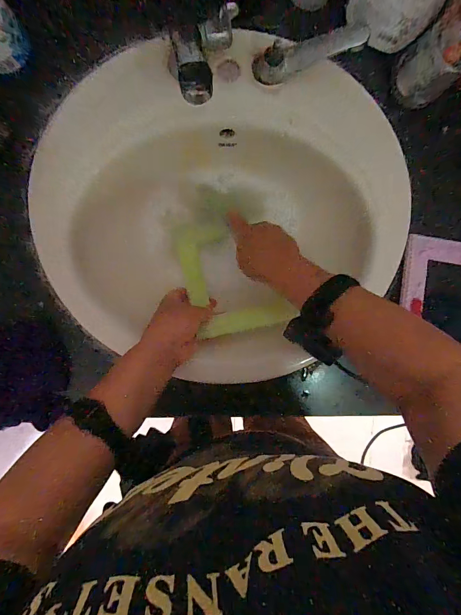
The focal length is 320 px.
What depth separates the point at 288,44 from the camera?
382 millimetres

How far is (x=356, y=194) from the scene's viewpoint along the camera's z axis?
44.5 cm

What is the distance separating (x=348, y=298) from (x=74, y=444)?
0.31 m

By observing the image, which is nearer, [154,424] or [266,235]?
[154,424]

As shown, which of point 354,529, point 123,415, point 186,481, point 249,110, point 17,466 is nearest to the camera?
point 354,529

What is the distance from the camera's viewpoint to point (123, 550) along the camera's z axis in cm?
18.2

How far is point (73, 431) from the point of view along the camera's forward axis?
312mm

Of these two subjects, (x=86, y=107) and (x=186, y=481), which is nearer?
(x=186, y=481)

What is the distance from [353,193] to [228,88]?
217 millimetres

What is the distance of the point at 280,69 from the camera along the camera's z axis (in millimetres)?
398

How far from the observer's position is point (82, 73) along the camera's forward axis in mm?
386

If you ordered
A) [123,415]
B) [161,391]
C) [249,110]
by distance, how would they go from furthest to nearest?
[249,110]
[161,391]
[123,415]

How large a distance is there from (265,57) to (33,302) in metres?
0.45

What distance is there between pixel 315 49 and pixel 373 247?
0.25 meters

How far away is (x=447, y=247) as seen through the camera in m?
0.46

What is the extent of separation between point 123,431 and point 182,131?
39.7cm

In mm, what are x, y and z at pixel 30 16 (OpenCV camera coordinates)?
(-213, -310, 344)

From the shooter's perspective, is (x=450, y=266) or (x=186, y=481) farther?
(x=450, y=266)

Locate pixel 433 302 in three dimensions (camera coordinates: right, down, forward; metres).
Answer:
(0.281, -0.007, 0.448)

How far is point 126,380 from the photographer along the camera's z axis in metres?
0.35

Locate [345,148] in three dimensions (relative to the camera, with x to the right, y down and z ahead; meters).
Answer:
(0.154, -0.214, 0.435)

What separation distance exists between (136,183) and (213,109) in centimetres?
14.7

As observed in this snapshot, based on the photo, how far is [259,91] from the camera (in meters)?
0.42
